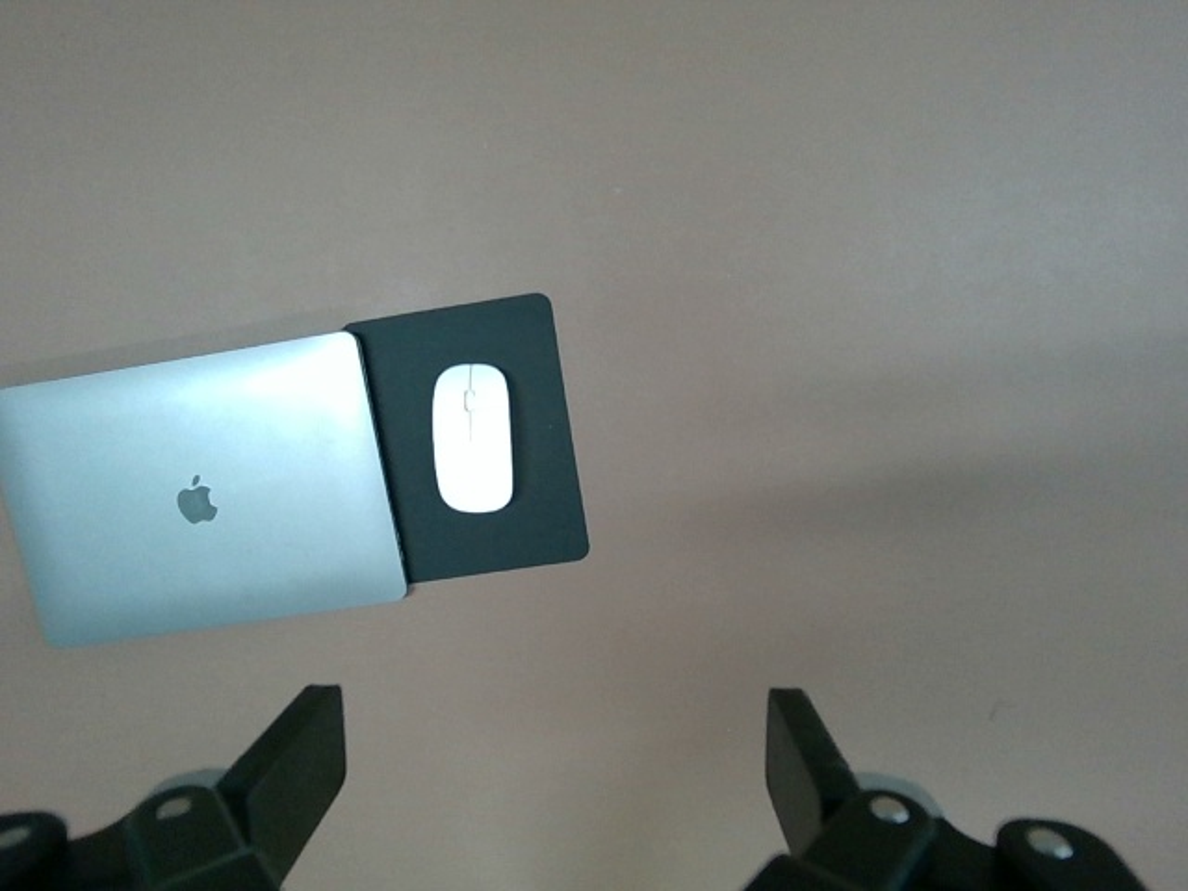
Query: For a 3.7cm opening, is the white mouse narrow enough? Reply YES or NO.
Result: NO
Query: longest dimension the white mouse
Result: approx. 11.2cm
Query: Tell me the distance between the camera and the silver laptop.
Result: approx. 55.5cm
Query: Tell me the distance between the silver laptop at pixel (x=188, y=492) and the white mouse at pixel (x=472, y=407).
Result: approx. 23.5cm
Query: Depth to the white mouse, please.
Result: approx. 53.5cm
